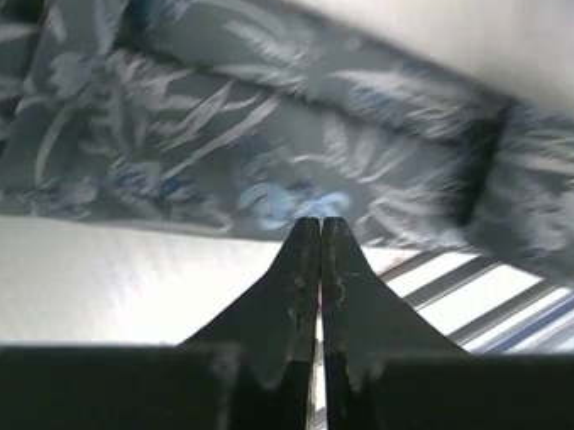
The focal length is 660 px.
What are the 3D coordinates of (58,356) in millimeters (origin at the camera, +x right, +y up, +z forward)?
(-12, -7, 35)

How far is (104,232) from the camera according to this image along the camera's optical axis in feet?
0.524

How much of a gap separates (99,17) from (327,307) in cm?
7.0

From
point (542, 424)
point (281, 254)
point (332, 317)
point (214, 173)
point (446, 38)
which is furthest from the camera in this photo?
point (446, 38)

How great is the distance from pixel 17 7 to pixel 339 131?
7.7 cm

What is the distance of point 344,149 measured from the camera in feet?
0.533

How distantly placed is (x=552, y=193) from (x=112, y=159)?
114 mm

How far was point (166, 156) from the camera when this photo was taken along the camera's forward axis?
14.3 cm

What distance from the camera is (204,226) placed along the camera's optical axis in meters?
0.156

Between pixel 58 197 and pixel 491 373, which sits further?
pixel 58 197

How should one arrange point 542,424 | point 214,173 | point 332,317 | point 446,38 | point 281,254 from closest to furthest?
point 542,424 < point 332,317 < point 281,254 < point 214,173 < point 446,38

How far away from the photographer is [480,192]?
0.617 ft

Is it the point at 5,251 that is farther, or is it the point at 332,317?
the point at 5,251

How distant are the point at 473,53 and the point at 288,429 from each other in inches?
6.15

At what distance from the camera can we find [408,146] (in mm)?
173

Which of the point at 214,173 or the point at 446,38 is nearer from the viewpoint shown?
the point at 214,173

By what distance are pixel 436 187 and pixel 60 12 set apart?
10.8 centimetres

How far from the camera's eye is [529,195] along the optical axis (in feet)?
0.578

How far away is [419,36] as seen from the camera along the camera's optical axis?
6.74 inches

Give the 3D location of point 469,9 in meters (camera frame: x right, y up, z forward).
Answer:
(0.051, 0.057, 0.174)

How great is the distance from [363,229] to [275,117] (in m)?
0.044

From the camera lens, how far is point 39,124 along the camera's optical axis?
0.126 meters

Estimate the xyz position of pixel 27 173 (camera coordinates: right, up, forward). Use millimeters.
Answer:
(-50, 8, 131)
